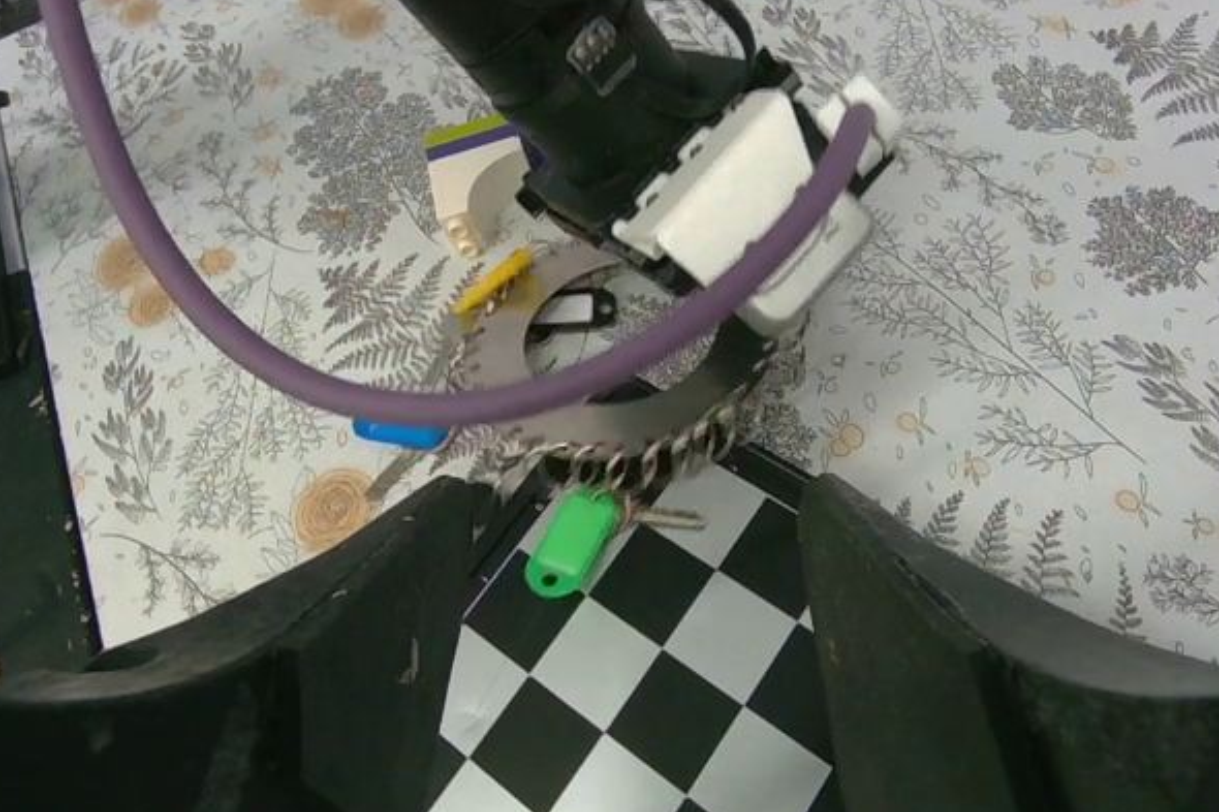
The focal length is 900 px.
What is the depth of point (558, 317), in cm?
40.5
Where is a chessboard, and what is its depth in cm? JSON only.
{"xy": [633, 755], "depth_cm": 31.1}
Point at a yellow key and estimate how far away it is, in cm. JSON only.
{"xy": [517, 265], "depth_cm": 42.3}
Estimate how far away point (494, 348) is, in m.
0.386
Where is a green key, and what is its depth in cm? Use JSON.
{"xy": [589, 513], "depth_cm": 33.8}
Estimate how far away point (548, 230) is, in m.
0.455
